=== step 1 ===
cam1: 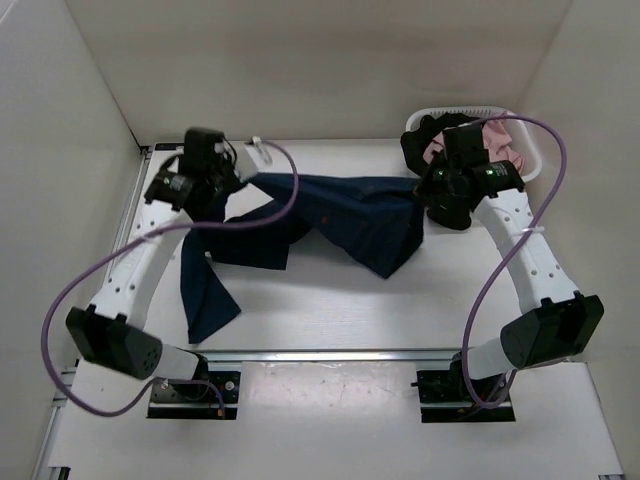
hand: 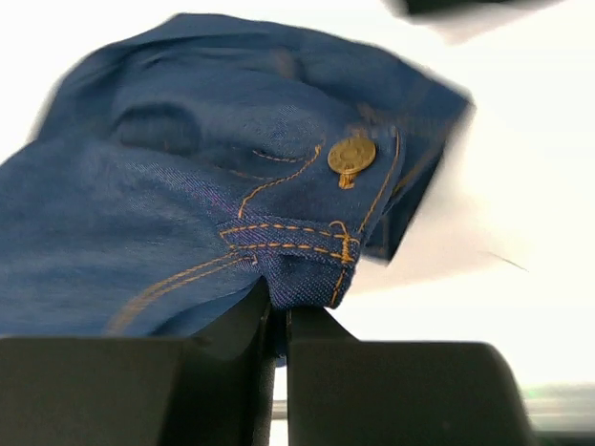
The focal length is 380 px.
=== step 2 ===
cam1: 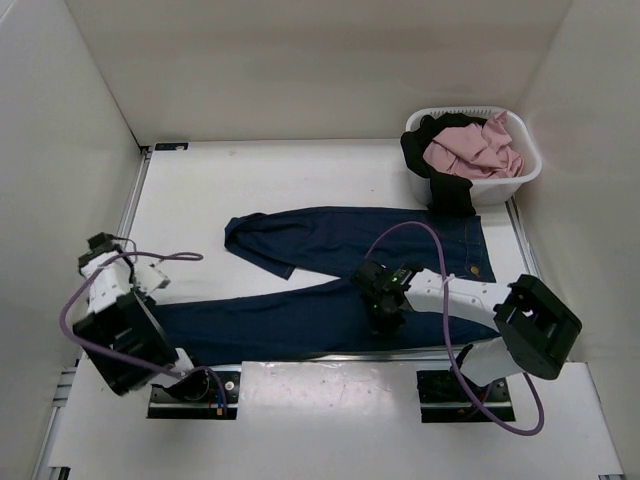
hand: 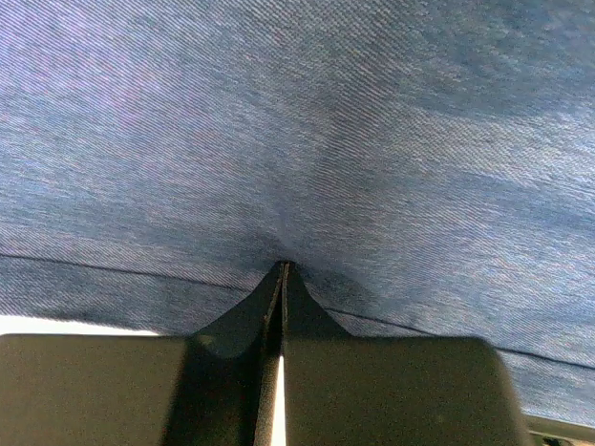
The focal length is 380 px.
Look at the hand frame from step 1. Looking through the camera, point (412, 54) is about 30.2 cm away.
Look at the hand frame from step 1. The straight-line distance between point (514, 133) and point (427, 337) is 21.2 cm.
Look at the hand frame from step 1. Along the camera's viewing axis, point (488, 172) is 31.3 cm out.
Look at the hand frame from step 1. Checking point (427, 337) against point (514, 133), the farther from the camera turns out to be point (427, 337).
